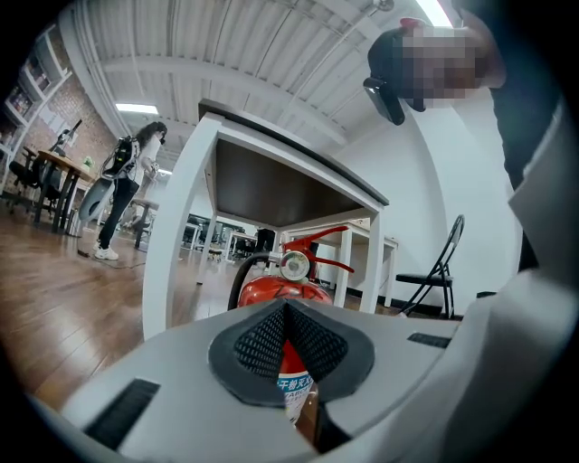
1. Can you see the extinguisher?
Yep
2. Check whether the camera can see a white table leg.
Yep
